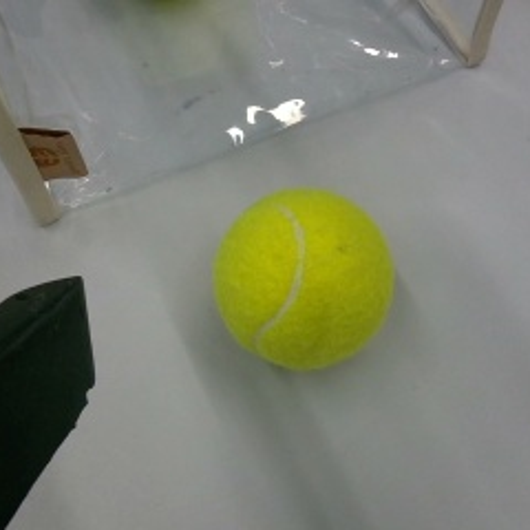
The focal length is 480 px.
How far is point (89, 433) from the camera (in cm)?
18.5
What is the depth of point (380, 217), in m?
0.228
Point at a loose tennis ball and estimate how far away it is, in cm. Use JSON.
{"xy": [305, 277], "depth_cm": 14.7}
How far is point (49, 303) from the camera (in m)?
0.071
